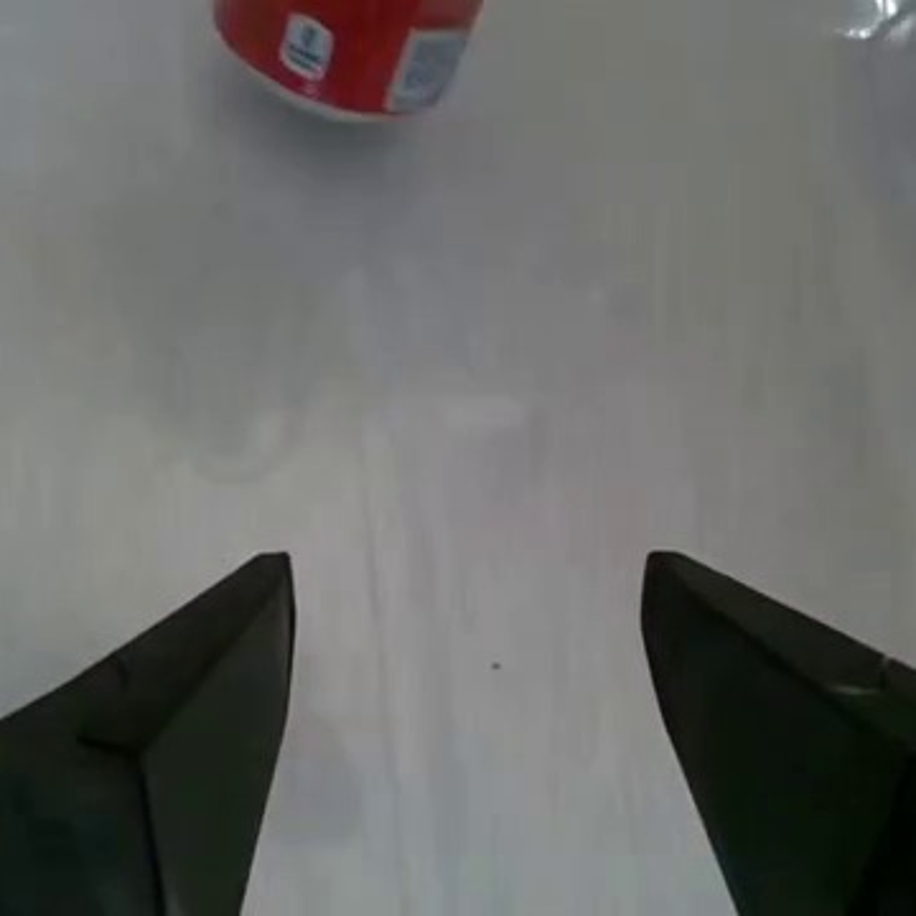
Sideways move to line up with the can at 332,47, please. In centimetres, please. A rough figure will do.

Left by 3 cm

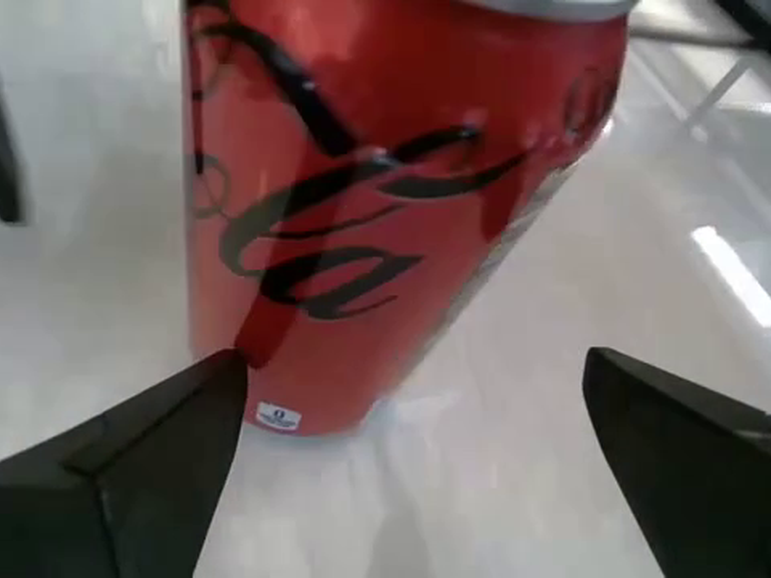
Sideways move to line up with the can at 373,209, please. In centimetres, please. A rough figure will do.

Left by 1 cm

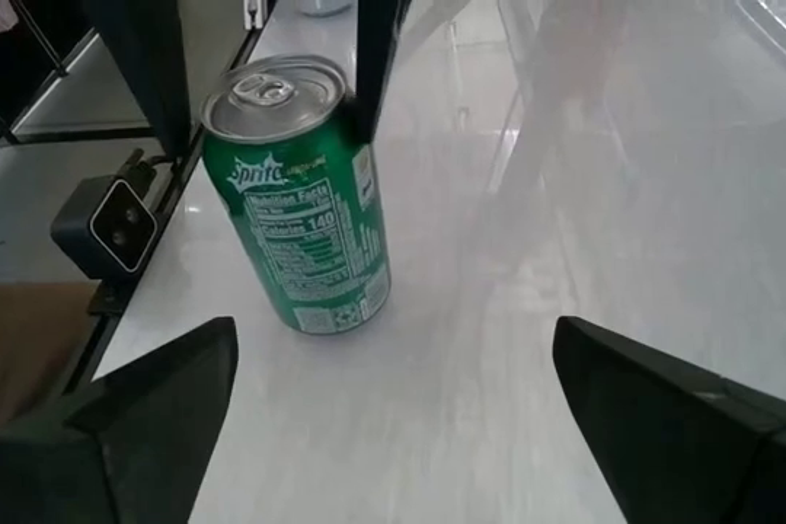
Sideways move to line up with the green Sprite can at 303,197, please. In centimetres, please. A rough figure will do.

Left by 3 cm

